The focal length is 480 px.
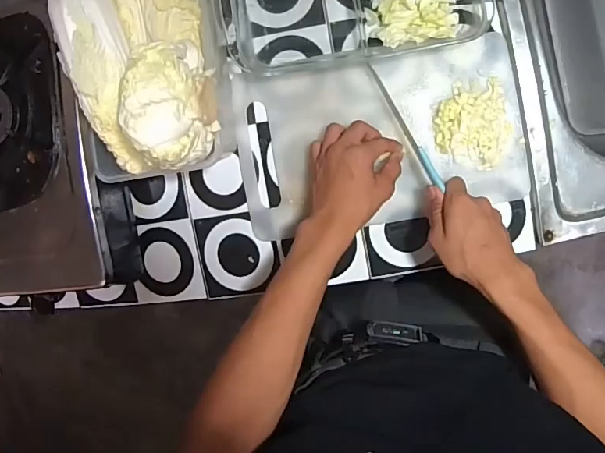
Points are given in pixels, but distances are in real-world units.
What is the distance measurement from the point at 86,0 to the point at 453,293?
50.2 cm

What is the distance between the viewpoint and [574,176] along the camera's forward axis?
499mm

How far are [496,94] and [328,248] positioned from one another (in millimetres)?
257

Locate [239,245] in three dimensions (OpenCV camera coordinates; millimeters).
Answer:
(-76, 24, 573)

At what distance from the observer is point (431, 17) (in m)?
0.46

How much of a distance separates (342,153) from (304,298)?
0.484ft

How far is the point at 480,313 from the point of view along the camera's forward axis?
0.51 metres

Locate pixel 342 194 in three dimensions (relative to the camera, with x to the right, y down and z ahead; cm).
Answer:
(3.8, -3.0, 45.6)

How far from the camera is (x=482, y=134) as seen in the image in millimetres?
495

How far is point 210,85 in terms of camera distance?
42.2 centimetres

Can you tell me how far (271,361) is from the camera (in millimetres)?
391

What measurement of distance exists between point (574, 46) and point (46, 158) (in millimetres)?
646

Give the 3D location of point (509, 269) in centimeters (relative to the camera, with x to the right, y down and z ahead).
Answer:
(18.4, 4.2, 40.2)

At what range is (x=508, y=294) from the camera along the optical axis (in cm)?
39.2

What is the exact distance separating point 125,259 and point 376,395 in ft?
1.12

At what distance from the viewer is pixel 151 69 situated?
1.268 ft

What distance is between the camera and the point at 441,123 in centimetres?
50.3
